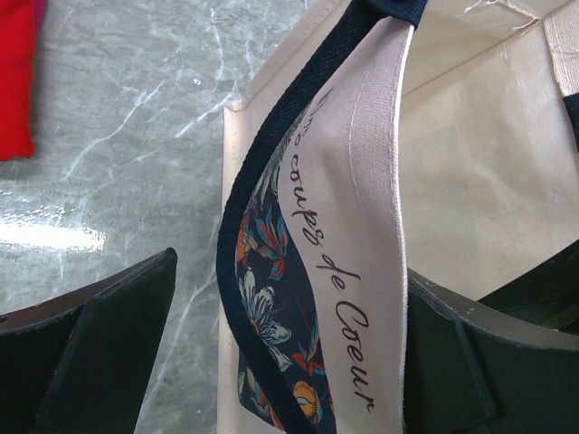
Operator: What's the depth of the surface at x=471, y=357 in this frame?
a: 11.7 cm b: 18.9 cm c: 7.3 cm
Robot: c
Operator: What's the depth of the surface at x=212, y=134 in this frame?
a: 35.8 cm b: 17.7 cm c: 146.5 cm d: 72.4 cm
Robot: a
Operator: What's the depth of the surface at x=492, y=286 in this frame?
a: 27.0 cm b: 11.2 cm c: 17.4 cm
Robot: a
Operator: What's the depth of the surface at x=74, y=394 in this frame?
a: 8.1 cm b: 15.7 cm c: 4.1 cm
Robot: a
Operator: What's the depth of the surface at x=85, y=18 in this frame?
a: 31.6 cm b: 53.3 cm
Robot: a
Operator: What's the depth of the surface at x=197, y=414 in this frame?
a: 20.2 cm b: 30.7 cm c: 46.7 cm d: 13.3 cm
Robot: b
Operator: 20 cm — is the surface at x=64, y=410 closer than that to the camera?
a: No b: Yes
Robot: b
